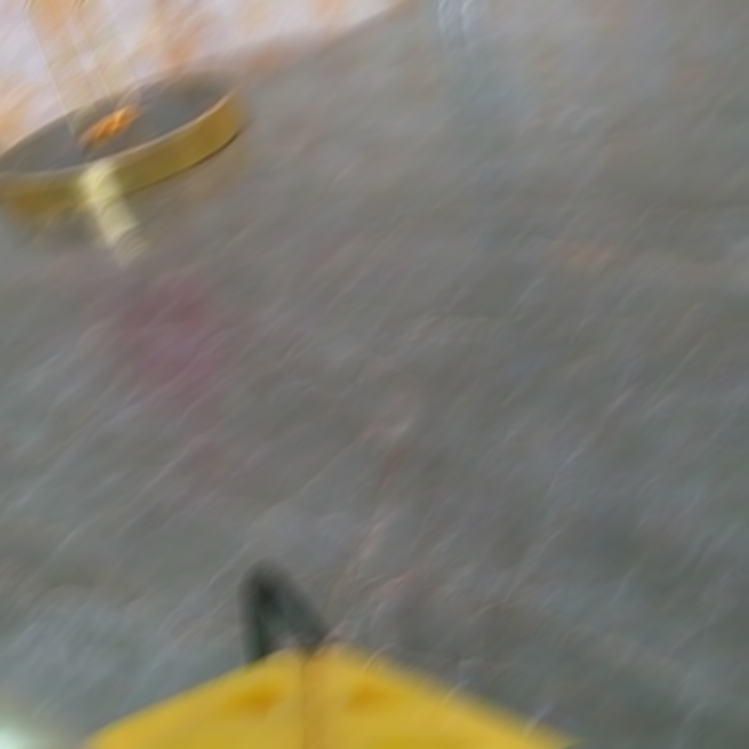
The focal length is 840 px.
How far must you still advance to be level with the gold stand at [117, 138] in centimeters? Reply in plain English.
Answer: To be level with the gold stand at [117, 138], the gripper must still advance 42.4 centimetres.
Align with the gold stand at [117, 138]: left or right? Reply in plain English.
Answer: The side of the gripper that the gold stand at [117, 138] is on is the left.
